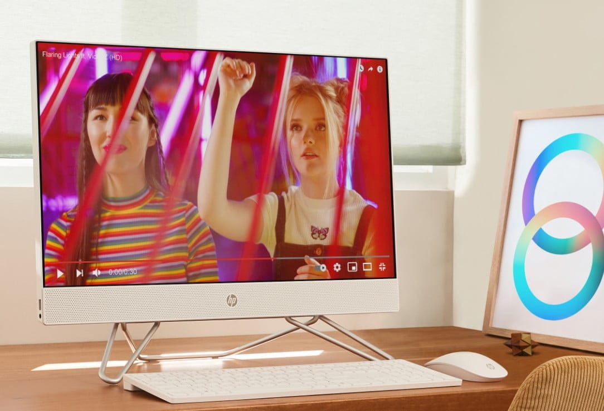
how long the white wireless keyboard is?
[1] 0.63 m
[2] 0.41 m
2
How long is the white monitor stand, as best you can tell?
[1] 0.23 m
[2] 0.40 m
2
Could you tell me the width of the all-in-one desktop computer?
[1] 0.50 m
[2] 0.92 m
1
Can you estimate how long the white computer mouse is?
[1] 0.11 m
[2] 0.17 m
1
